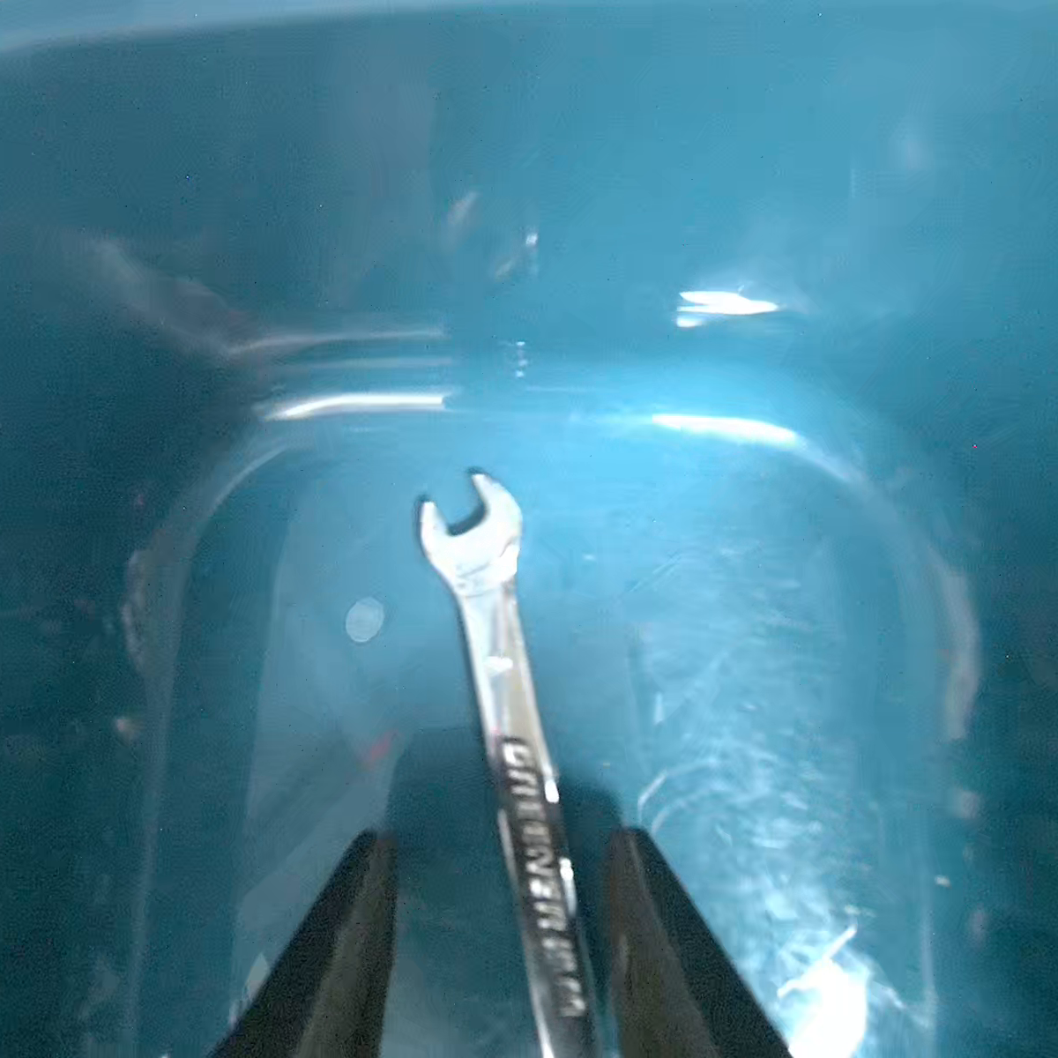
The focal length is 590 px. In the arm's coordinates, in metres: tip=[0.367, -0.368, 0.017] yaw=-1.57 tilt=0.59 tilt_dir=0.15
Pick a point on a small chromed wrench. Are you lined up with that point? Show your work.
Small chromed wrench: pixel (473, 556)
Going straight down, the gripper lands at: (504, 855)
Gap right in the image ≈ -0.005 m
Gap up in the image ≈ 0.045 m
Image right, in the arm's axes = (cos(yaw), sin(yaw)) = (cos(-1.57), sin(-1.57)) = (0.001, -1.000)
Image up, in the arm's axes = (-sin(yaw), cos(yaw)) = (1.000, 0.001)
Move = gap right × image right + gap up × image up = -0.005 × (0.001, -1.000) + 0.045 × (1.000, 0.001) = (0.045, 0.005) m
Goal = tip + move = (0.367, -0.368) + (0.045, 0.005) = (0.412, -0.363) m
Distance to move = √(0.045² + 0.005²) = 0.045 m
Lined up (within 0.02 m)? 0.045 ≥ 0.02, so no
